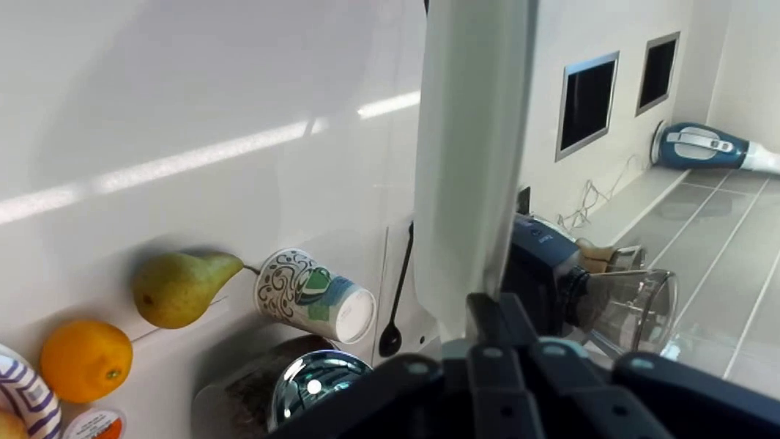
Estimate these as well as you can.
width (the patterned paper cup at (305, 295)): 7 centimeters
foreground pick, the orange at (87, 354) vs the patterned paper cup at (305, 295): the orange
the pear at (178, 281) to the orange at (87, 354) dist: 9 centimeters
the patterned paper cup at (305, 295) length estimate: 13 centimeters
